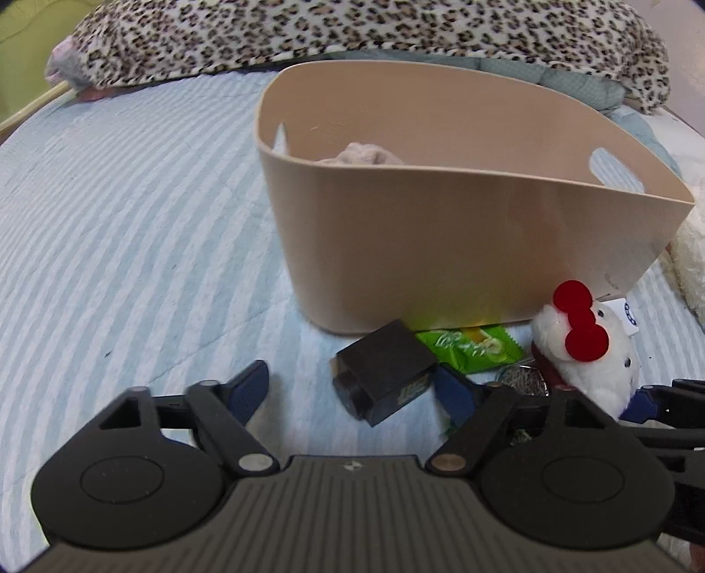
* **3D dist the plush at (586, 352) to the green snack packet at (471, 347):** 0.06 metres
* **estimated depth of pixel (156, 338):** 0.18 metres
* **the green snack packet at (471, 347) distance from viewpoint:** 0.17 metres
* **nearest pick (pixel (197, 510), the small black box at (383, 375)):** pixel (197, 510)
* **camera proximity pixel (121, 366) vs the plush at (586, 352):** the plush at (586, 352)
